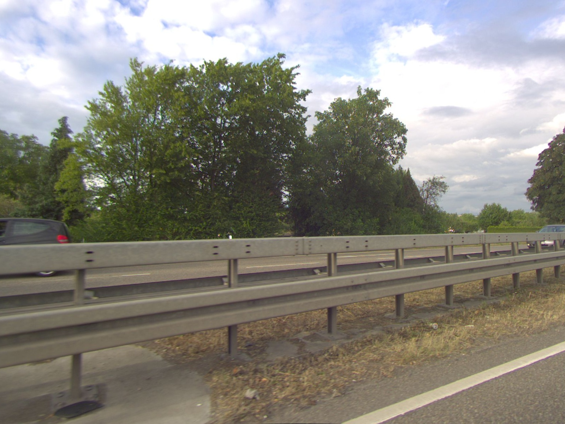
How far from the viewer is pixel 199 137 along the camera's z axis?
16.5m

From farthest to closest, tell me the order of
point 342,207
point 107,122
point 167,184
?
point 342,207 > point 167,184 > point 107,122

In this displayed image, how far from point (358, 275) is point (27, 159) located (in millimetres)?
48529

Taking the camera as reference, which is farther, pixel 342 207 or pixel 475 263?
pixel 342 207

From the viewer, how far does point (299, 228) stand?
1195 inches

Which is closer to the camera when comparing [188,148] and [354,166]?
[188,148]

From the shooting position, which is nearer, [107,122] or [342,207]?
[107,122]

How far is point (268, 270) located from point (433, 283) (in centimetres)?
238

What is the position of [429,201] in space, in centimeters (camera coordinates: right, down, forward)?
(1175, -82, 2707)

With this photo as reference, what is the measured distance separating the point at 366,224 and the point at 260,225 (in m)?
8.12

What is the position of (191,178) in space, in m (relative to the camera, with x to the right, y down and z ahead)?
(-4.85, -1.69, 18.89)

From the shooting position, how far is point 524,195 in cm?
4346

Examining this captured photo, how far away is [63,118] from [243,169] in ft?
42.2

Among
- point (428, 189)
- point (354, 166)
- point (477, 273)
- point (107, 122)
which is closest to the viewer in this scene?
point (477, 273)

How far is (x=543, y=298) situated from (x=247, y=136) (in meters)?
14.3

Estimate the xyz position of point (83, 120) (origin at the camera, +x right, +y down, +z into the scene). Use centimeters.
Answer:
(-916, -408, 1670)

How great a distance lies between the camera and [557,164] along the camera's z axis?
39.1 m

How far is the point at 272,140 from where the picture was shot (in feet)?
60.4

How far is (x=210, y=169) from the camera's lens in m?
18.7

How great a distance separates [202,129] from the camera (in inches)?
679

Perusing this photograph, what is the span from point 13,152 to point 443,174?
44.2m

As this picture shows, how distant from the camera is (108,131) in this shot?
52.9ft

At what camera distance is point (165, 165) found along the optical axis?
17.8 meters
